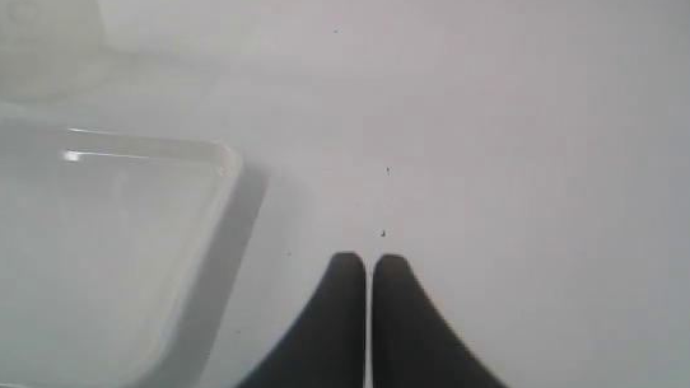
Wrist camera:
### From the wrist camera view, is the frosted cup on the gripper's left side?
Yes.

### By how much should the gripper move forward to bring its tips level with the frosted cup? Reply in plain English.
Along where the gripper points, the separation between its tips and the frosted cup is 321 mm.

### To point my fingers straight at the frosted cup, up or down in my image? Reply in plain English.
In the camera picture, the vertical way to aim at the frosted cup is up.

